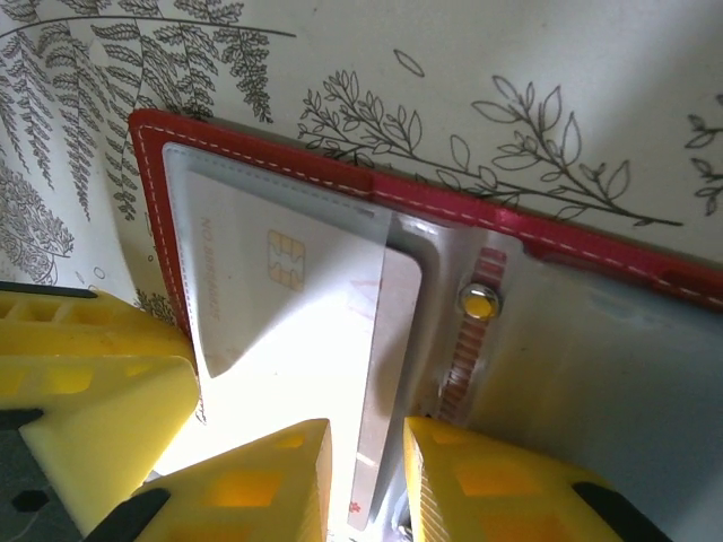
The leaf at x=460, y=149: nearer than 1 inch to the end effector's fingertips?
No
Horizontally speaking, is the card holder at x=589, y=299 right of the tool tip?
Yes
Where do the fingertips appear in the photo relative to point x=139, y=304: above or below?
In the photo, the fingertips are below point x=139, y=304.
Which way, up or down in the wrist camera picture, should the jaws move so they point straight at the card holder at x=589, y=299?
Direction: up.
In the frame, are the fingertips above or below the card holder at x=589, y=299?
The fingertips appear below the card holder at x=589, y=299 in the frame.
